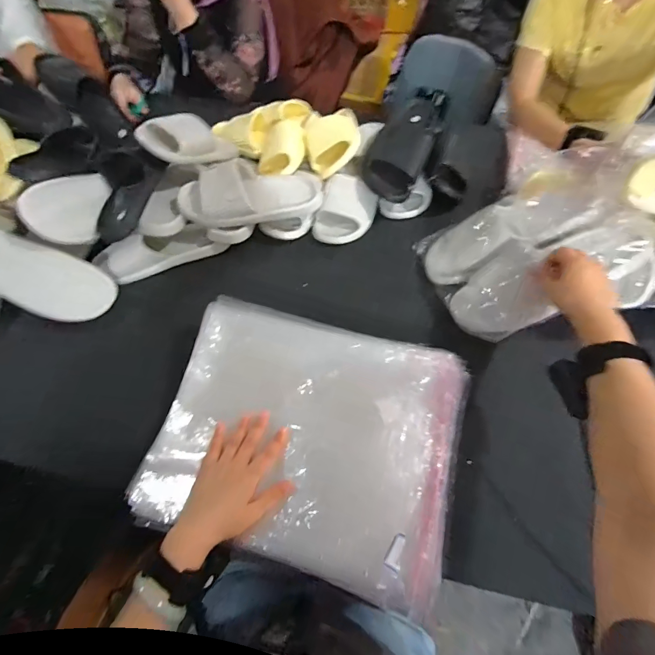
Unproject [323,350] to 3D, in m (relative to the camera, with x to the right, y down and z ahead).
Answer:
(-0.006, 0.036, 0.549)

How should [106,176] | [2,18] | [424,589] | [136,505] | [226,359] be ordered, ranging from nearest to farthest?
1. [424,589]
2. [136,505]
3. [226,359]
4. [106,176]
5. [2,18]

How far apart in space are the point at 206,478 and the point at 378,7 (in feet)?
7.920

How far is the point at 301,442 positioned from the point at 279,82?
1.368 metres

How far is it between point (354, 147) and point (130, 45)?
0.841 meters

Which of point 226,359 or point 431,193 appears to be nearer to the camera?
point 226,359

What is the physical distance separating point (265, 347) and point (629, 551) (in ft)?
1.485

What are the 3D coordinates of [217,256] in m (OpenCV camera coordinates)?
(-0.215, -0.139, 0.703)

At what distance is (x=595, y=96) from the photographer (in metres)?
0.908

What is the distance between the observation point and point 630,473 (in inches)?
12.41

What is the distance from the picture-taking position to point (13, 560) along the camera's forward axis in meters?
0.745

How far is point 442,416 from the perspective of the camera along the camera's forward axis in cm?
48.6

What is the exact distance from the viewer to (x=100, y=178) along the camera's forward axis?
0.692 meters

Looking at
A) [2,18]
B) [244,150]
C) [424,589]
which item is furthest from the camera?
[2,18]

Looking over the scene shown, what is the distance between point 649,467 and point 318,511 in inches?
13.41

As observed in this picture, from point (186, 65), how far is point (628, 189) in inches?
46.87

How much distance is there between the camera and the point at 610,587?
0.278 metres

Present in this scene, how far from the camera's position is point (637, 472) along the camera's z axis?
0.312 meters

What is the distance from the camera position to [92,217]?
661mm

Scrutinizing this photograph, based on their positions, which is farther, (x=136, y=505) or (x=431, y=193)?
(x=431, y=193)

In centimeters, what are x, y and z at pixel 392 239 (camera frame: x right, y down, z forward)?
(12.9, -17.5, 71.0)

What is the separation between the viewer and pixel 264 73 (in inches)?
43.40
